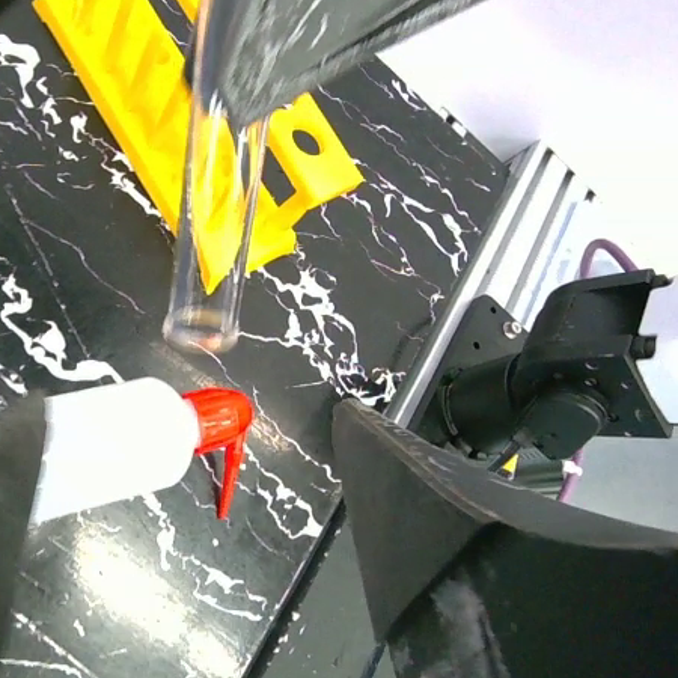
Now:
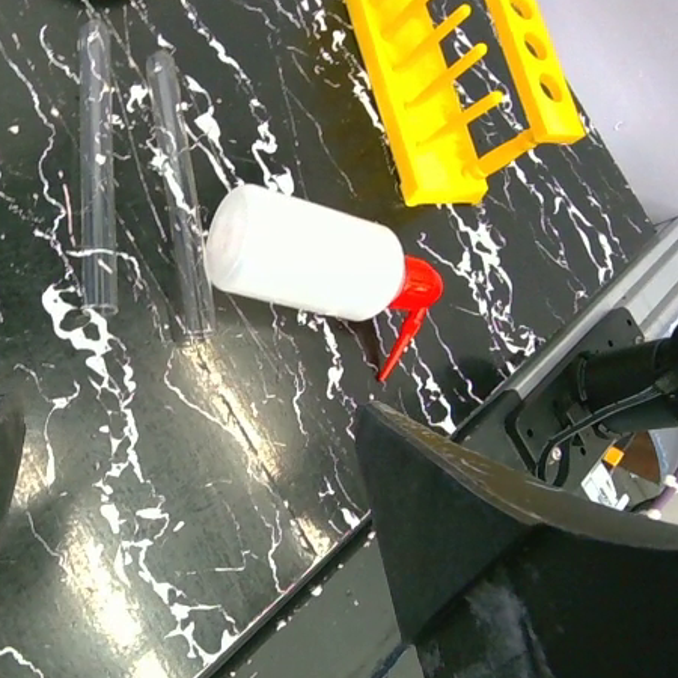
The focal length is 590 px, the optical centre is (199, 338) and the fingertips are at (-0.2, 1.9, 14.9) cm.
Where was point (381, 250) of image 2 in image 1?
[167, 408]
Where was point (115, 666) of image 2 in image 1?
out of view
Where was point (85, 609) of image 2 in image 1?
out of view
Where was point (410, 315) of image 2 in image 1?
[228, 446]
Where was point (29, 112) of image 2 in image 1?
out of view
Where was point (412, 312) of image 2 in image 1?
[228, 445]
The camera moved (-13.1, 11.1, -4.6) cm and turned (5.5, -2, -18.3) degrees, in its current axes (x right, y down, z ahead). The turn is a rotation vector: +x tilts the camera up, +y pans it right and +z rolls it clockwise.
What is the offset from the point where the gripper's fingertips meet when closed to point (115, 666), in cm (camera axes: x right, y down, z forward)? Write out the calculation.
Same point in image 1: out of view, so can't triangulate
Estimated depth ≈ 26.8 cm
Right of the camera ≈ -3.9 cm
Down from the camera ≈ 15.1 cm
From the fingertips = (right, down, depth) − fingertips = (-3.9, 15.1, 26.8) − (-0.2, 1.9, 14.9) = (-3.7, 13.2, 11.9) cm
Would closing now pinch that exact spot? no
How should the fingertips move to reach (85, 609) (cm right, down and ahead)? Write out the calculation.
Same point in image 1: out of view, so can't triangulate
Estimated depth ≈ 26.9 cm
Right of the camera ≈ -5.3 cm
Down from the camera ≈ 12.5 cm
From the fingertips = (right, down, depth) − fingertips = (-5.3, 12.5, 26.9) − (-0.2, 1.9, 14.9) = (-5.1, 10.6, 12.0) cm
Would closing now pinch that exact spot? no
